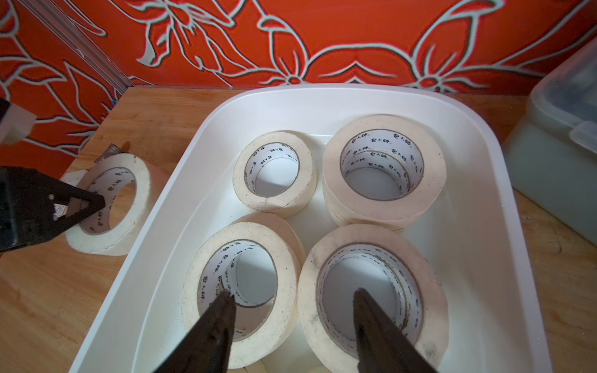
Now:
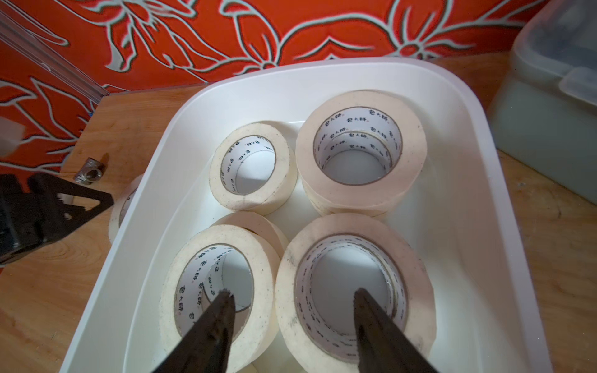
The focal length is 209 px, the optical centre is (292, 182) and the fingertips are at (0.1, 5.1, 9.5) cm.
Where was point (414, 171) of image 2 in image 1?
[433, 194]
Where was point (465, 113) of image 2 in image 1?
[484, 147]
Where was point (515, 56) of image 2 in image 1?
[532, 103]
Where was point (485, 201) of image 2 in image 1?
[499, 227]
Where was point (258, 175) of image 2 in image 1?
[279, 181]
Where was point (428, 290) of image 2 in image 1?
[443, 302]
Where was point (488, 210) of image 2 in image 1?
[501, 236]
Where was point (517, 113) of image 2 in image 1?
[529, 153]
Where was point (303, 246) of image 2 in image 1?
[327, 251]
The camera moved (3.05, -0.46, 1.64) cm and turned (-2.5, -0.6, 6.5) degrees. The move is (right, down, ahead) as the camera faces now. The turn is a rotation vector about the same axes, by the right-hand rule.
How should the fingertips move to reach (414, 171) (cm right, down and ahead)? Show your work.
Same point in image 1: (433, 194)
Lens distortion: small
With the camera's turn undone = (433, 194) rotated by (2.5, 0.6, -6.5) degrees = (436, 169)
Shift in x = 436 - 414 = 22 px
Pixels from centre = 436 - 292 = 144 px
Depth = (focal length × move right - pixels from centre × move ahead) / shift = (209 × 3.05 - 144 × 1.64) / 22 = (637.45 - 236.16) / 22 = 401.29 / 22 = 18.2 cm
Right of the camera = (x - centre x) × depth / focal length = (414 - 292) × 18.2 / 209 = 10.6 cm
Down from the camera = (y - centre y) × depth / focal length = (171 - 182) × 18.2 / 209 = -1.0 cm
Offset = (right, down, depth) - fingertips = (10.6, -1.0, 18.2) - (0.1, 5.1, 9.5) = (10.5, -6.1, 8.7) cm
If I closed now, would that point be between the fingertips? no
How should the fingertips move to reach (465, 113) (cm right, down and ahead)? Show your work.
Same point in image 1: (484, 147)
Lens distortion: small
With the camera's turn undone = (484, 147) rotated by (2.5, 0.6, -6.5) degrees = (484, 115)
Shift in x = 484 - 465 = 19 px
Pixels from centre = 484 - 292 = 192 px
Depth = (focal length × move right - pixels from centre × move ahead) / shift = (209 × 3.05 - 192 × 1.64) / 19 = (637.45 - 314.88) / 19 = 322.57 / 19 = 17.0 cm
Right of the camera ≈ 14.2 cm
Down from the camera ≈ -5.2 cm
Offset = (right, down, depth) - fingertips = (14.2, -5.2, 17.0) - (0.1, 5.1, 9.5) = (14.1, -10.3, 7.5) cm
If I closed now, would that point be between the fingertips? no
